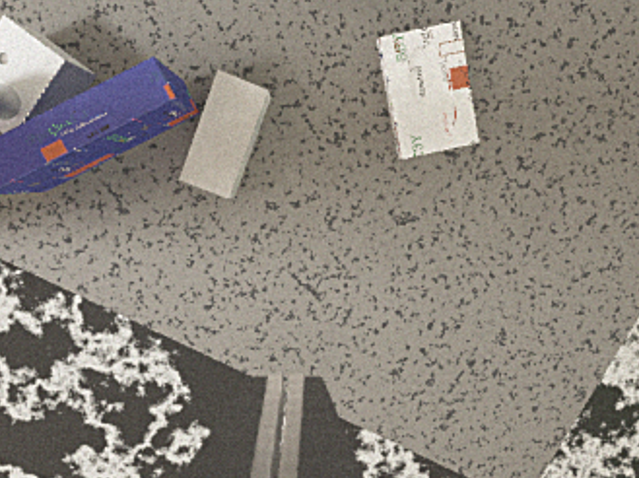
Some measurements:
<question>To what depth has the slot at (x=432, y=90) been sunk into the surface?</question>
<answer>roughly 0.4 cm</answer>
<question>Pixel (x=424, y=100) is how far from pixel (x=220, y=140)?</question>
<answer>roughly 15.7 cm</answer>
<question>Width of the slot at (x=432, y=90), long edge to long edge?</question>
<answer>roughly 3.1 cm</answer>
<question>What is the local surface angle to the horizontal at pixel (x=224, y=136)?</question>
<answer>roughly 0 deg</answer>
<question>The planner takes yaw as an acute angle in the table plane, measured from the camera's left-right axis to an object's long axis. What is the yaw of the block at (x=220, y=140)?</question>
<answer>roughly 69 deg</answer>
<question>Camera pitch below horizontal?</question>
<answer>roughly 82 deg</answer>
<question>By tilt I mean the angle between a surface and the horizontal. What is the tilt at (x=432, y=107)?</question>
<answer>roughly 0 deg</answer>
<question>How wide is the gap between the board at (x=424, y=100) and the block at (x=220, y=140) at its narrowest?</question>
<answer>roughly 8.8 cm</answer>
